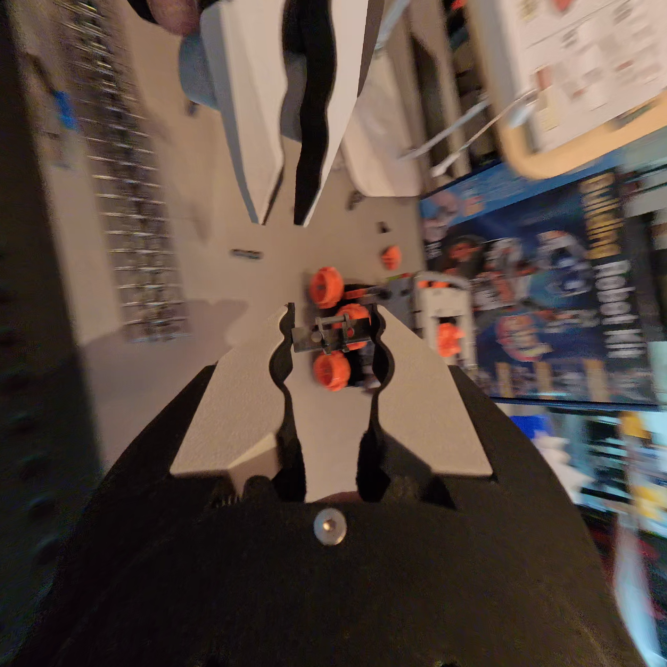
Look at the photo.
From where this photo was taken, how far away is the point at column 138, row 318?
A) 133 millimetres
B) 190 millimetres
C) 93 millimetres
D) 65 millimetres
B
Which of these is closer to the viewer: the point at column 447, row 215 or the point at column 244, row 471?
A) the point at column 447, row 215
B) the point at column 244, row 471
B
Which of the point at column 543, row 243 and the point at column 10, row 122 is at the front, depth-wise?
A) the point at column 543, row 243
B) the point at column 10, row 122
B
